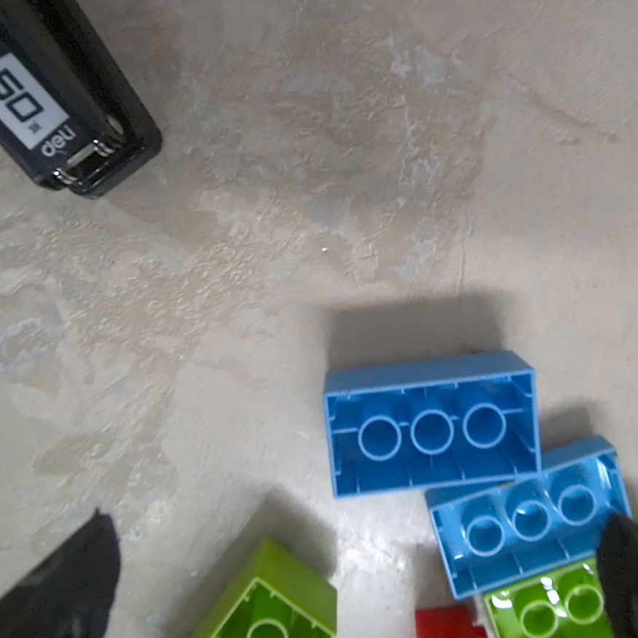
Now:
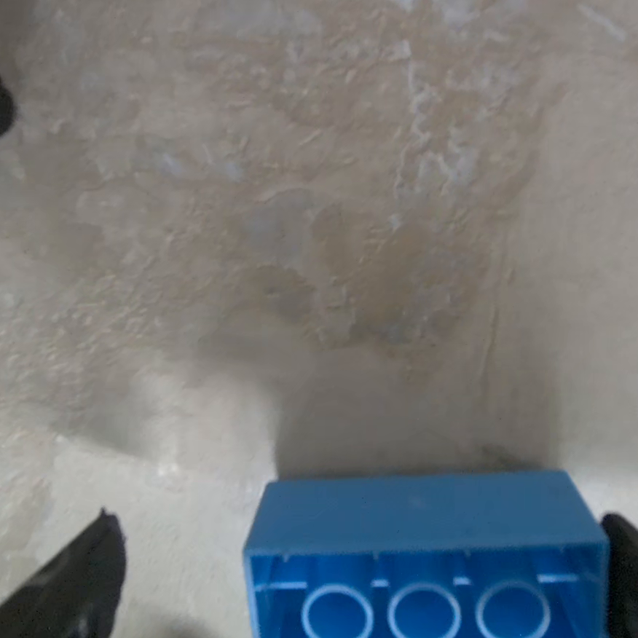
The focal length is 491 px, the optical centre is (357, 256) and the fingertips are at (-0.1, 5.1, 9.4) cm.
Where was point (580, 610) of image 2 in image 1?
[521, 422]
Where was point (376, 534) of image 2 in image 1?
[402, 380]
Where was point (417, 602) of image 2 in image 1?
[427, 423]
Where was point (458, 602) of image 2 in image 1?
[452, 421]
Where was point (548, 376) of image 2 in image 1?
[497, 295]
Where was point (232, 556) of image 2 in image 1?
[302, 428]
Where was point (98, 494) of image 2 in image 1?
[207, 395]
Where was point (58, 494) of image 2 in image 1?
[179, 397]
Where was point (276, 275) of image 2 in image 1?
[327, 238]
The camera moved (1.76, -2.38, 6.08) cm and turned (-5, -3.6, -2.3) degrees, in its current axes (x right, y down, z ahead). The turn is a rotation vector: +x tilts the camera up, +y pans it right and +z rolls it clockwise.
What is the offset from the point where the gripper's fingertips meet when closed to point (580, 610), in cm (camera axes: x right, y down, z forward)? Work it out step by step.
Match in image 1: (521, 422)
Lens distortion: small
Without the rotation = (521, 422) rotated by (5, 3.6, 2.3) degrees = (545, 386)
Shift in y = 386 − 610 = -224 px
Pixels from centre = 386 − 256 = 130 px
Depth = (focal length × move down − pixels from centre × move ahead) / shift = (491 × (-2.38) − 130 × 6.08) / (-224) = (-1168.58 − 790.4) / (-224) = -1958.98 / (-224) = 8.7 cm
Right of the camera ≈ 4.0 cm
Down from the camera ≈ 5.9 cm
From the fingertips = (right, down, depth) − fingertips = (4.0, 5.9, 8.7) − (-0.1, 5.1, 9.4) = (4.1, 0.8, -0.7) cm
Would closing now pinch that exact spot? maybe
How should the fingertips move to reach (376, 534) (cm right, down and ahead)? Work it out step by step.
Match in image 1: (402, 380)
Lens distortion: small
Without the rotation = (402, 380) rotated by (5, 3.6, 2.3) degrees = (428, 338)
Shift in y = 338 − 534 = -196 px
Pixels from centre = 338 − 256 = 82 px
Depth = (focal length × move down − pixels from centre × move ahead) / shift = (491 × (-2.38) − 82 × 6.08) / (-196) = (-1168.58 − 498.56) / (-196) = -1667.14 / (-196) = 8.5 cm
Right of the camera ≈ 0.3 cm
Down from the camera ≈ 4.5 cm
From the fingertips = (right, down, depth) − fingertips = (0.3, 4.5, 8.5) − (-0.1, 5.1, 9.4) = (0.4, -0.6, -0.9) cm
Would closing now pinch that exact spot? yes
